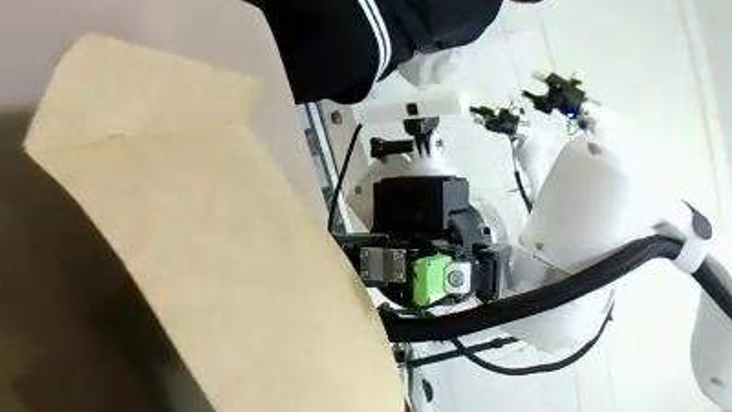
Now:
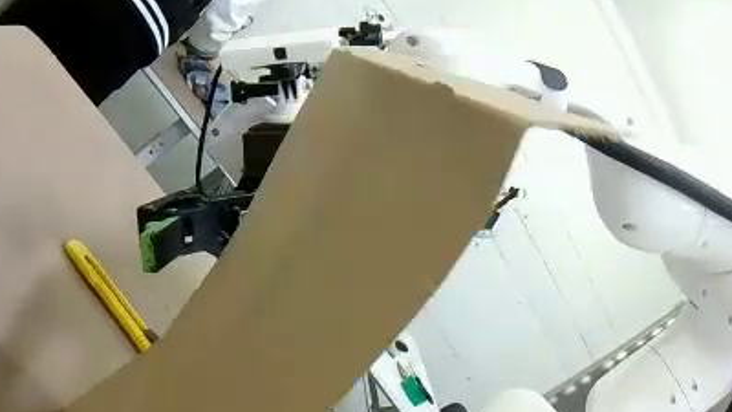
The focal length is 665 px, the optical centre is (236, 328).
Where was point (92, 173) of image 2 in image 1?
[294, 184]
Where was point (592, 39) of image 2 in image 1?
[697, 197]
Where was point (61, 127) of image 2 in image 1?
[279, 127]
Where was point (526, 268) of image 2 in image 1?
[558, 387]
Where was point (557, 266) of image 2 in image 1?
[587, 396]
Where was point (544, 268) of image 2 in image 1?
[574, 393]
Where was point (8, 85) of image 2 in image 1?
[251, 69]
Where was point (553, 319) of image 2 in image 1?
out of view
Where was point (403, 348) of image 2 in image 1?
out of view
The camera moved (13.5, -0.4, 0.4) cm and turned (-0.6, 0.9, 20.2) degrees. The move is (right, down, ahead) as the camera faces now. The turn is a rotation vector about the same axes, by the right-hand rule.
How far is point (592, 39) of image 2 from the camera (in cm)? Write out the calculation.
Same point in image 1: (697, 197)
Lens distortion: too large to triangulate
Depth ≈ 274.7 cm
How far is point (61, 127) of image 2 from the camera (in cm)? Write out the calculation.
Same point in image 1: (279, 127)
Lens distortion: too large to triangulate
Depth ≈ 62.6 cm
